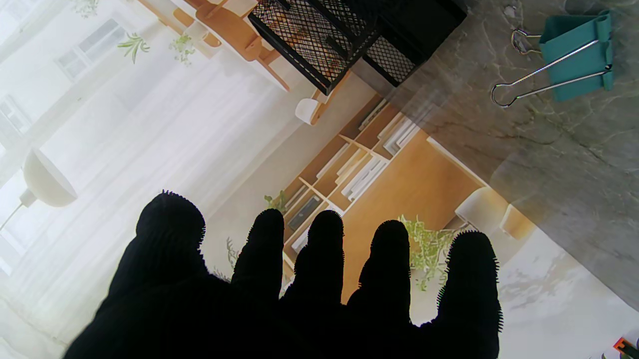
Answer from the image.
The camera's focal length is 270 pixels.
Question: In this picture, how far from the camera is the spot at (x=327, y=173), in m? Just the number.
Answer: 0.51

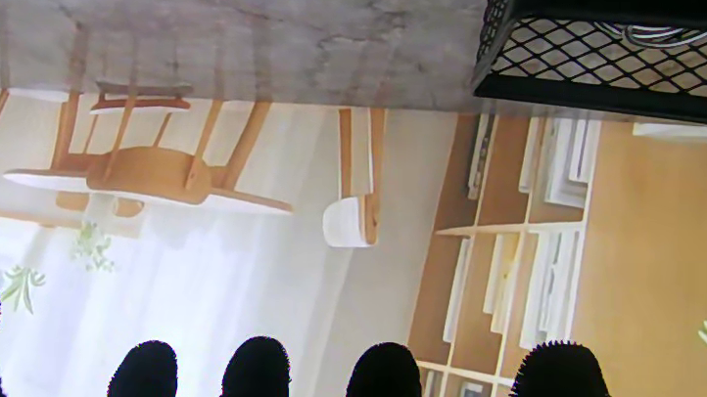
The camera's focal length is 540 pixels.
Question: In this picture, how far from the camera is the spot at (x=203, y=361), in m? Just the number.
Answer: 0.47

